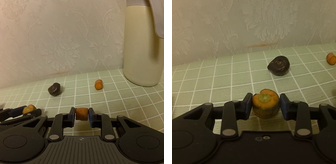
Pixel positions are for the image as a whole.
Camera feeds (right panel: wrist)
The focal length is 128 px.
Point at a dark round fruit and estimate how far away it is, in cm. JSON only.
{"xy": [278, 65], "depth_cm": 22.9}
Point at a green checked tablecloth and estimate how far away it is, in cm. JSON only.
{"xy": [229, 76], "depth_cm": 23.9}
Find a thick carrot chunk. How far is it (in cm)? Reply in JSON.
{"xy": [265, 101], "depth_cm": 13.5}
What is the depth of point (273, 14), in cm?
29.3
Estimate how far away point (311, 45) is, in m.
0.331
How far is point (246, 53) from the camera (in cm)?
33.2
